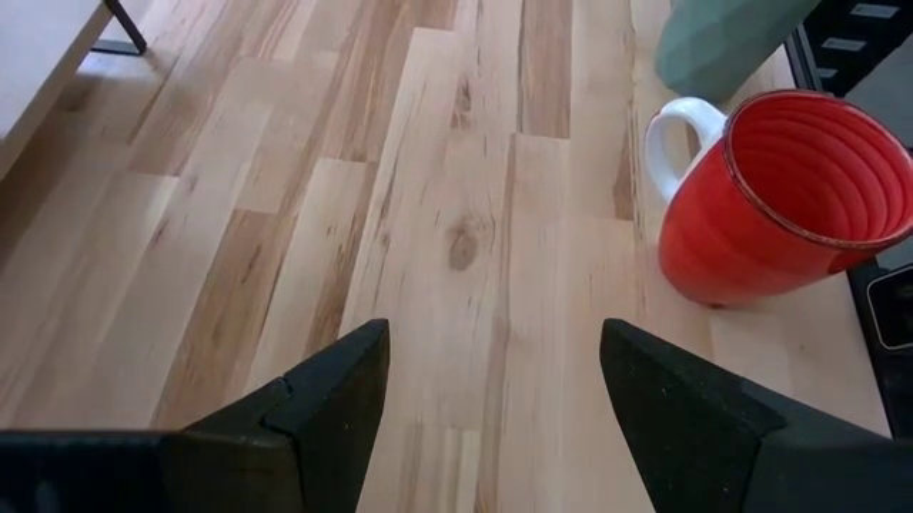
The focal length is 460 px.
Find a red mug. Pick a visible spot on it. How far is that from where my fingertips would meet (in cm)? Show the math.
Where the fingertips would meet: at (502, 341), depth ~ 11.0 cm
Red mug: at (778, 185), depth ~ 25.8 cm
Forward = object depth - fingertip depth = 25.8 - 11.0 = 14.8 cm
Right of the fingertips ~ 17.0 cm
Down from the fingertips ~ -6.1 cm
Distance = sqrt(forward**2 + right**2 + down**2) = sqrt(14.8**2 + 17.0**2 + (-6.1)**2) = 23.4 cm
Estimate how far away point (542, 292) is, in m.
0.29
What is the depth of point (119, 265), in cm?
28.3
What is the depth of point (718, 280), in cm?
24.3
